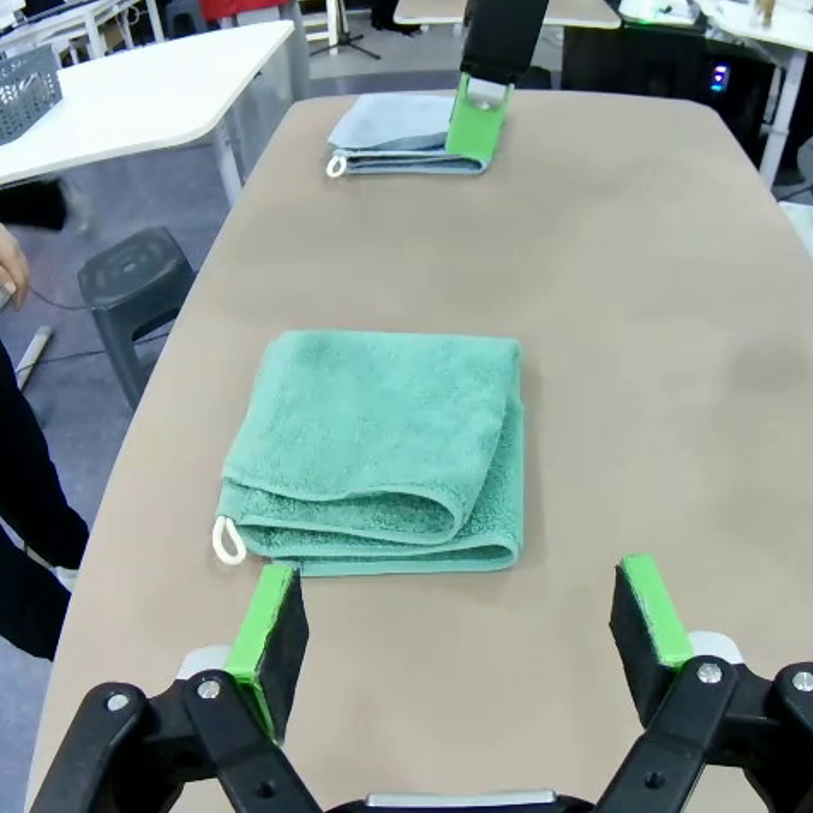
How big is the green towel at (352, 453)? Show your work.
Physical size ≈ 19.0 cm
Edges: (230, 453), (522, 453)
Apparent size = 522 − 230 = 292 px
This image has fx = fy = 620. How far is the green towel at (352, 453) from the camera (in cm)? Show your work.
Depth = focal length × physical size / apparent size = 620 × 19.0 / 292 = 40.3 cm
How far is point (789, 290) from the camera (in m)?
0.51
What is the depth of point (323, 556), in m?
0.36
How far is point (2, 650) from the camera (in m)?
1.16
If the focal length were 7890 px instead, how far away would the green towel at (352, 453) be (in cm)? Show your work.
Depth = focal length × physical size / apparent size = 7890 × 19.0 / 292 = 513.4 cm
